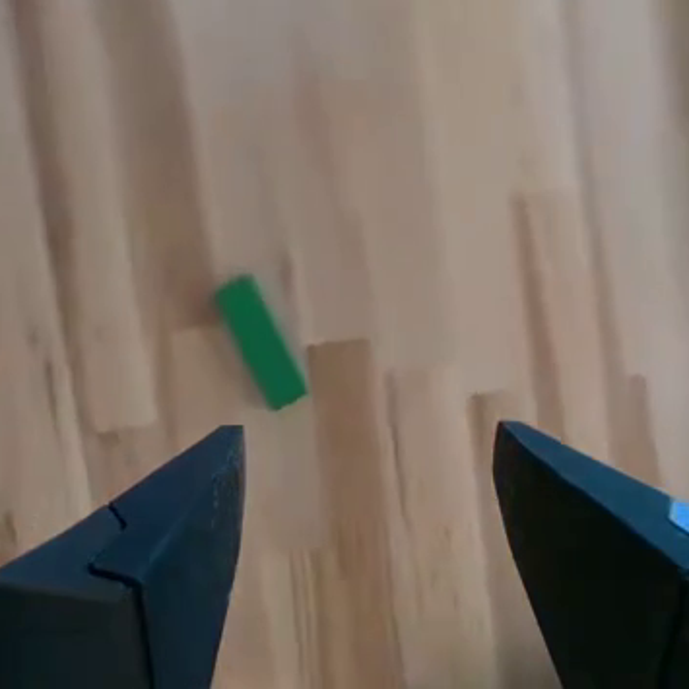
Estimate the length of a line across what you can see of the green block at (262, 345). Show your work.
Actual span: about 7.4 cm
Edge pixels: (230, 282), (290, 401)
Apparent span = sqrt((290 - 230)^2 + (401 - 282)^2) = 133 px
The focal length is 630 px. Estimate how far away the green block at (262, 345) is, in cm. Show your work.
Distance = focal length * actual span / apparent span = 630 * 7.4 / 133 = 35.1 cm
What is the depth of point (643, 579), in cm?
6.5
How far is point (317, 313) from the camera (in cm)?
36.4
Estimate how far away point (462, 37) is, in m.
0.363
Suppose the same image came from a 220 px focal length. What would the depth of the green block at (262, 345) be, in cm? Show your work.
Distance = focal length * actual span / apparent span = 220 * 7.4 / 133 = 12.2 cm
